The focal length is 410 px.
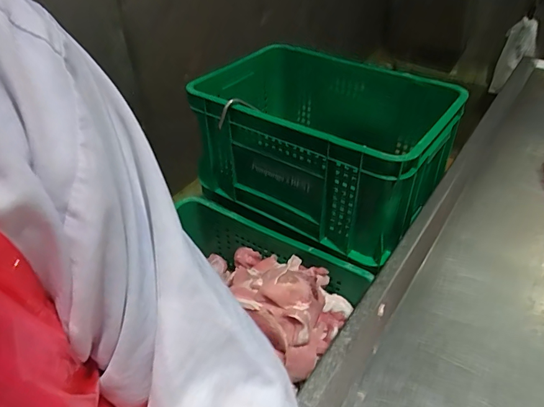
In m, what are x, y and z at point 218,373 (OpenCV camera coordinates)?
(-0.040, 0.129, 0.312)

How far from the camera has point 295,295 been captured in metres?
0.756

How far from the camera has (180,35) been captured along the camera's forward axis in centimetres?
118.7

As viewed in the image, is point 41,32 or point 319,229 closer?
point 41,32

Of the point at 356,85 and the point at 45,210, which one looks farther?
the point at 356,85

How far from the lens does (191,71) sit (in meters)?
1.195

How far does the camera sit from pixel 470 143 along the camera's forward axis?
112.2 centimetres

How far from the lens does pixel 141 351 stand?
0.289 metres

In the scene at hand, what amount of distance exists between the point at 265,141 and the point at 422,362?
0.477m

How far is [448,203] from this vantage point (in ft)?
2.858

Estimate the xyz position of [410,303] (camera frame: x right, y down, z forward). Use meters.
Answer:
(0.222, 0.161, 0.661)

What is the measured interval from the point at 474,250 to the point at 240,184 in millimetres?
495

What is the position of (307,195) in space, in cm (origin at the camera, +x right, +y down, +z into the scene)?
(7.1, -1.6, 83.7)

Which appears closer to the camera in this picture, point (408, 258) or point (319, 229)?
point (408, 258)

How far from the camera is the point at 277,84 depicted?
1.065 meters

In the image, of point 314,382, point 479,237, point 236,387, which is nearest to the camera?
point 236,387

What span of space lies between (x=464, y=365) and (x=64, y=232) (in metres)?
0.585

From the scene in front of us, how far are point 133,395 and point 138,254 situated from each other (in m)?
0.122

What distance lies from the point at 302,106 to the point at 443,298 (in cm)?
64.8

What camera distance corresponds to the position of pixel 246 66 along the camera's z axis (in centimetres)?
100.5

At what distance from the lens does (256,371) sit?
33.3 cm

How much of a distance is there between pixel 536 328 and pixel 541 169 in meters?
0.525

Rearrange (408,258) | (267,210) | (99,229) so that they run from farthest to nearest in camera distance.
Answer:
(267,210), (408,258), (99,229)
